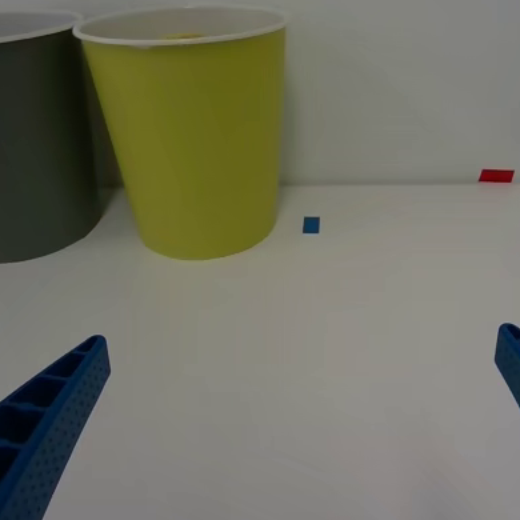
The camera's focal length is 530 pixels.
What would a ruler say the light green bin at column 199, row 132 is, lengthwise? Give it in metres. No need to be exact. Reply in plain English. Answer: The object referred to as the light green bin at column 199, row 132 is roughly 0.28 metres long.
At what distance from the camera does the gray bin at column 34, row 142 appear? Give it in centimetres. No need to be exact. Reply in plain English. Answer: The gray bin at column 34, row 142 has a depth from the camera of 50 centimetres.
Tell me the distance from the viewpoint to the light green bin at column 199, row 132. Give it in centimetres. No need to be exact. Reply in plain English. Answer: Along the camera's viewing axis, the light green bin at column 199, row 132 is 47 centimetres out.
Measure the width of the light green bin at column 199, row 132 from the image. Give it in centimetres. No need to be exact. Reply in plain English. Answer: The light green bin at column 199, row 132 is approximately 17 centimetres in width.
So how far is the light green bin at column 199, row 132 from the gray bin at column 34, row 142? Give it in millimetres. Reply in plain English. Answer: Taking depth into account, the light green bin at column 199, row 132 and the gray bin at column 34, row 142 are 167 millimetres apart.
